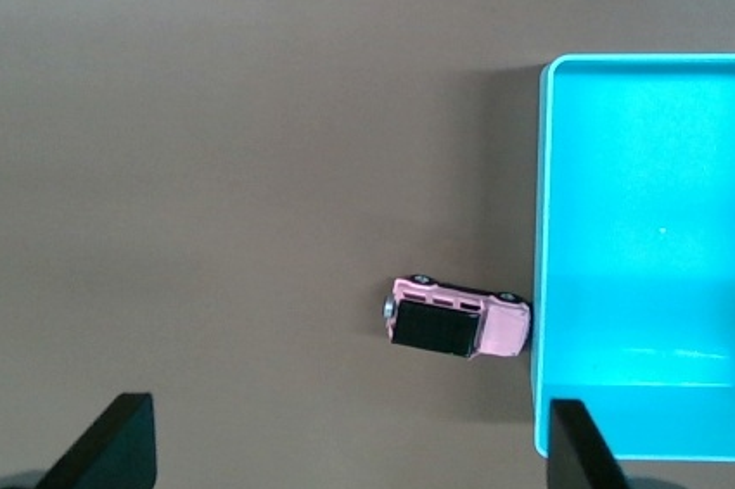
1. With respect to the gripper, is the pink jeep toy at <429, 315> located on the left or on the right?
right
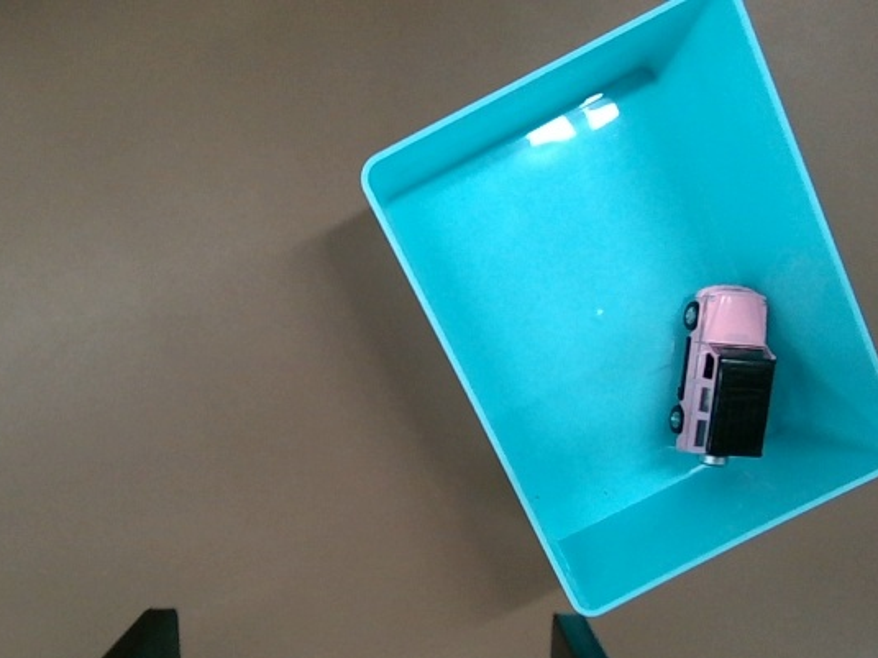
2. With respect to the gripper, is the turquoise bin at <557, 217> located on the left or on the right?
right
